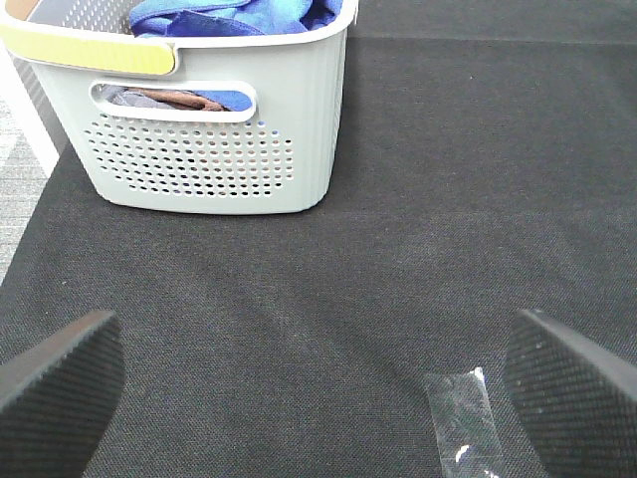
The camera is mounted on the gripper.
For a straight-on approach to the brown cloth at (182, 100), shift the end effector 0.100 meters left and 0.021 meters up.
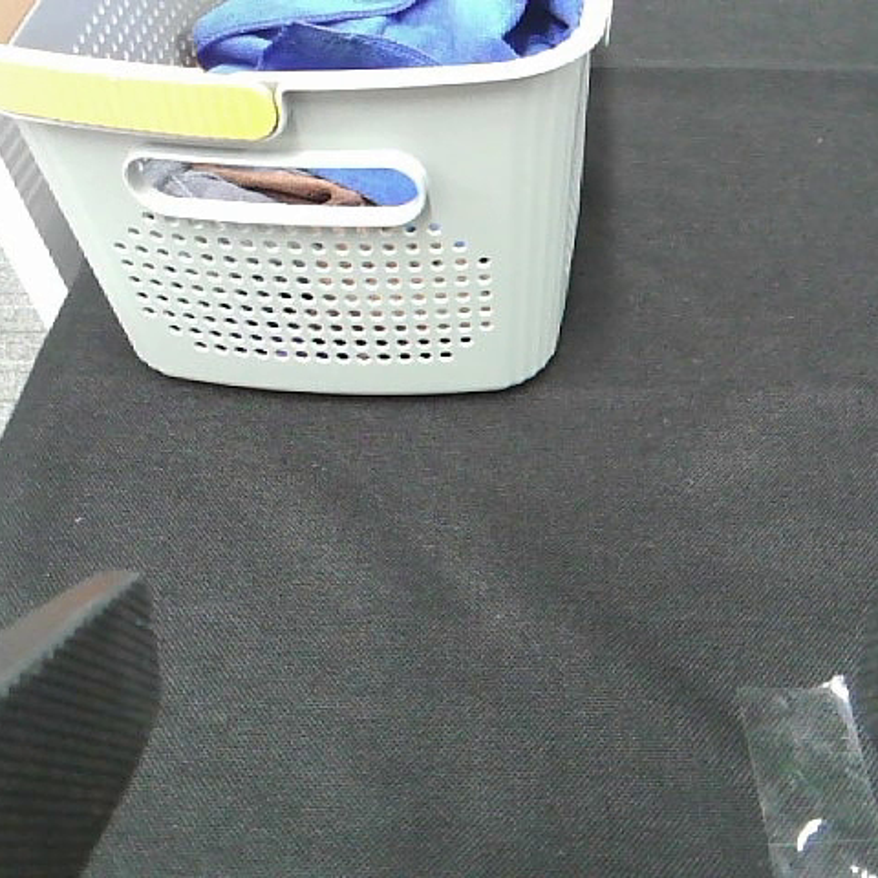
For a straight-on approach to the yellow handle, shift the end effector 0.154 meters left and 0.060 meters up.
